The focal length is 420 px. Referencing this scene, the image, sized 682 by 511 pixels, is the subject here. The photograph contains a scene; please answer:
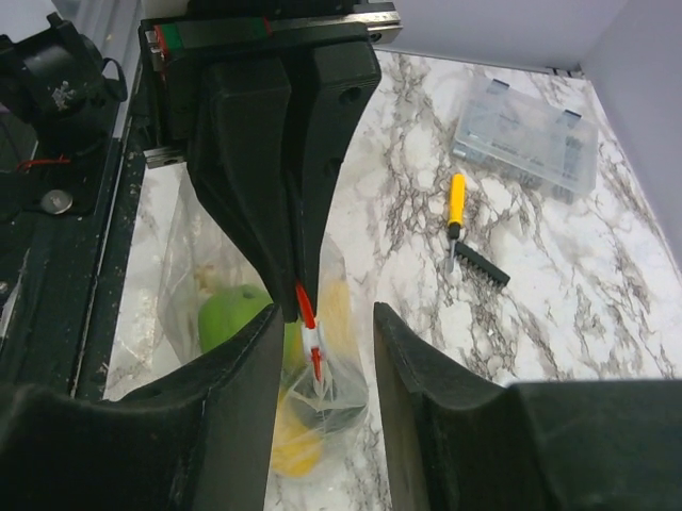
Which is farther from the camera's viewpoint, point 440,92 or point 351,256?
point 440,92

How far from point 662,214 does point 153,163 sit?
27.76 inches

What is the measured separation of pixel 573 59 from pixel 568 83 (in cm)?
8.6

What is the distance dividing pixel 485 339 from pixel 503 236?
0.146 m

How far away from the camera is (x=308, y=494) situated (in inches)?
14.67

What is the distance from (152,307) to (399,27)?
1.229ft

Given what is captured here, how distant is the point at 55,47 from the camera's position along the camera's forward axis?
36.6cm

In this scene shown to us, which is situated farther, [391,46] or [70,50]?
[391,46]

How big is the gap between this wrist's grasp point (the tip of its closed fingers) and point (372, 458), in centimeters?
30.3

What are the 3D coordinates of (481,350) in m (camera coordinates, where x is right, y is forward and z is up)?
(0.154, 0.467, -0.104)

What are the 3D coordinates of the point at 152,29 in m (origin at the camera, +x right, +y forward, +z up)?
(-0.050, 0.107, 0.059)

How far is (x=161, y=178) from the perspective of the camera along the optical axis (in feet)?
1.595

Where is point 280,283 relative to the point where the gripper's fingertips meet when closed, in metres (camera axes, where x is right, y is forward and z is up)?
(-0.021, 0.029, 0.009)

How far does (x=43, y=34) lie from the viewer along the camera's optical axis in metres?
0.357

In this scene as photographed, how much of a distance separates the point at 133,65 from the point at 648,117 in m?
0.758

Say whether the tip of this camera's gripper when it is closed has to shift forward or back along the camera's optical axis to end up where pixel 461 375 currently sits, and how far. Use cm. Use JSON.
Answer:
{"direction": "back", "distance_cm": 6.7}

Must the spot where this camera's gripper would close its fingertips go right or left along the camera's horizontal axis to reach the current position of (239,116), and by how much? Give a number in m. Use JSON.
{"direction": "left", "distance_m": 0.023}

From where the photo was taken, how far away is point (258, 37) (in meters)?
0.111

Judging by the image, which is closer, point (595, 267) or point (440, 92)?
point (595, 267)

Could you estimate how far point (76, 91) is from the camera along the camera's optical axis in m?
0.395

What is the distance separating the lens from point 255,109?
0.381ft

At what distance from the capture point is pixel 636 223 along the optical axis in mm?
605

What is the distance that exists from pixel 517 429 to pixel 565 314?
545 mm

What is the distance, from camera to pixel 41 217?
0.436 meters

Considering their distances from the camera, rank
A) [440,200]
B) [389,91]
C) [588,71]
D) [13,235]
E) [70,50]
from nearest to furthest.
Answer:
1. [70,50]
2. [13,235]
3. [440,200]
4. [389,91]
5. [588,71]

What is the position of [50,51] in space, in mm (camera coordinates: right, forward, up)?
(-258, 364, 182)

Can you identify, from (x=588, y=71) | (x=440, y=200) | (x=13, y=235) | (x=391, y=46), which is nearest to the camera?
(x=13, y=235)
